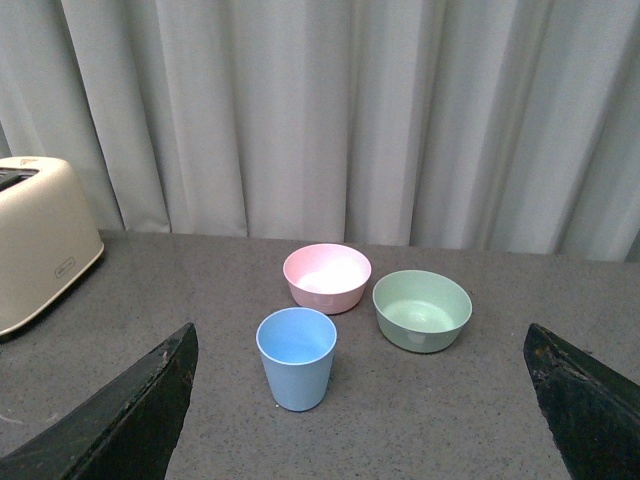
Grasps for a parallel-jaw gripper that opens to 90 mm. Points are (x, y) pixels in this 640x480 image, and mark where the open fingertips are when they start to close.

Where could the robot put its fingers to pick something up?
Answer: [[251, 355], [342, 351]]

